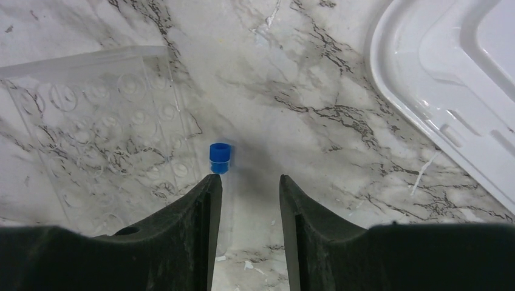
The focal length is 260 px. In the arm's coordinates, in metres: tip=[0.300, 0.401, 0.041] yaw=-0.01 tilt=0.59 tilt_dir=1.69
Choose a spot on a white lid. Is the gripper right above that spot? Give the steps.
White lid: pixel (440, 65)
Going straight down, the gripper lands at: (253, 166)
Gap right in the image ≈ 0.095 m
Gap up in the image ≈ 0.062 m
Image right, in the arm's axes = (cos(yaw), sin(yaw)) = (cos(-0.01), sin(-0.01)) = (1.000, -0.010)
Image up, in the arm's axes = (-sin(yaw), cos(yaw)) = (0.010, 1.000)
Move = gap right × image right + gap up × image up = 0.095 × (1.000, -0.010) + 0.062 × (0.010, 1.000) = (0.096, 0.061) m
Goal = tip + move = (0.300, 0.401) + (0.096, 0.061) = (0.396, 0.462) m
Length of the move = √(0.096² + 0.061²) = 0.114 m
Lined up (within 0.02 m)? 0.114 ≥ 0.02, so no
